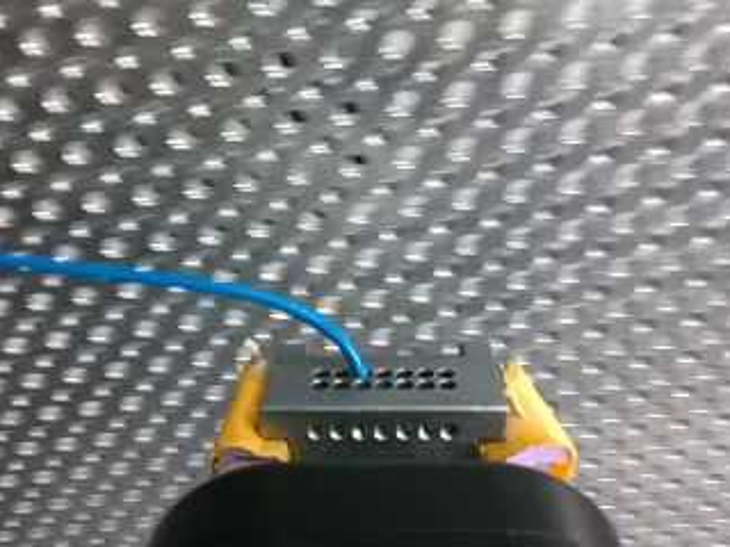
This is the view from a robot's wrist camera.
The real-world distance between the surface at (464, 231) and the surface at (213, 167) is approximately 99 mm.
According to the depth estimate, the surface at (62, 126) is 253 mm from the camera.
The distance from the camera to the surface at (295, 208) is 267 mm.
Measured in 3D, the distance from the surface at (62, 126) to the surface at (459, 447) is 200 mm.
